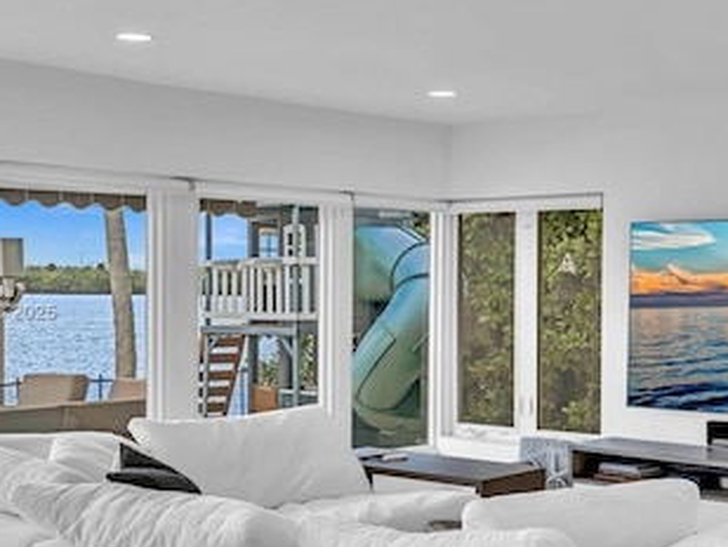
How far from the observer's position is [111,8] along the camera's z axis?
4.80 metres

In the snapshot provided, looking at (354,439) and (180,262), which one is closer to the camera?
(180,262)

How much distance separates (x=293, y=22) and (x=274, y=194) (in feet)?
7.54

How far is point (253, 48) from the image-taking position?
18.2 ft

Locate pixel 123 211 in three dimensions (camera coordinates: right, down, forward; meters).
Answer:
(-1.19, -0.31, 6.65)

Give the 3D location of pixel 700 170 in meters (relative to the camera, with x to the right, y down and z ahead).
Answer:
(1.83, -0.56, 6.88)

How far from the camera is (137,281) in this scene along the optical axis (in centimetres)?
670

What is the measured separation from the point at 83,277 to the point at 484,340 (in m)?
2.74

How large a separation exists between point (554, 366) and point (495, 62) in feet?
8.36

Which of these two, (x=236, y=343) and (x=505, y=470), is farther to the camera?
(x=236, y=343)

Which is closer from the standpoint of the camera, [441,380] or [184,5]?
[184,5]

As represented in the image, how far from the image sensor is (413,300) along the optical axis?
8304 mm

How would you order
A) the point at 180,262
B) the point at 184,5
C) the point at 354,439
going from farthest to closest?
the point at 354,439 > the point at 180,262 > the point at 184,5

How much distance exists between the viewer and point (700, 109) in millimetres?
6862

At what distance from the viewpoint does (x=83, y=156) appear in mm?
6300

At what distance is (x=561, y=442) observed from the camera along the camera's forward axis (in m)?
7.13

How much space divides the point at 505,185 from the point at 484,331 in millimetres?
970

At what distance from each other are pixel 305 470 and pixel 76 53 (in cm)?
206

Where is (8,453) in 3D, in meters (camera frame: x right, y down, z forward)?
(-1.16, 0.59, 4.37)

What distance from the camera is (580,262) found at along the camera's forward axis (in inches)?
301

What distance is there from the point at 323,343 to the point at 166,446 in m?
2.90

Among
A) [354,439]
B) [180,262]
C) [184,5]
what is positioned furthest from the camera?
[354,439]

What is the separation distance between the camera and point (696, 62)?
571 cm
